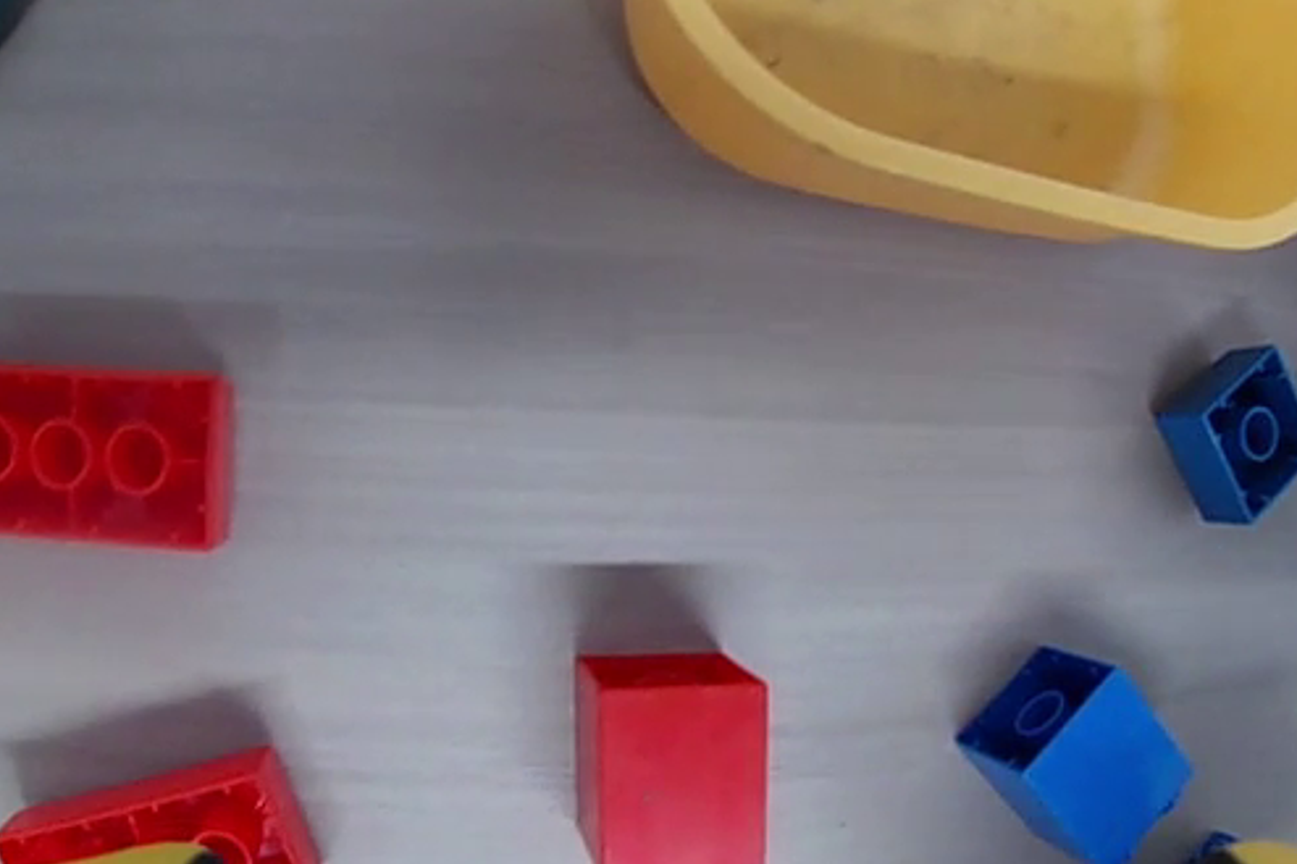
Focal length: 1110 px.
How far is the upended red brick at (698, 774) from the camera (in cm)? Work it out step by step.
True size ≈ 3.5 cm
Edge pixels: (578, 774), (767, 774)
Apparent size = 767 - 578 = 189 px
Depth = focal length * true size / apparent size = 1110 * 3.5 / 189 = 20.6 cm
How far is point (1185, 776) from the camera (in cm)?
22.2
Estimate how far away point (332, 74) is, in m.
0.21
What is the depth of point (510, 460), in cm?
21.9
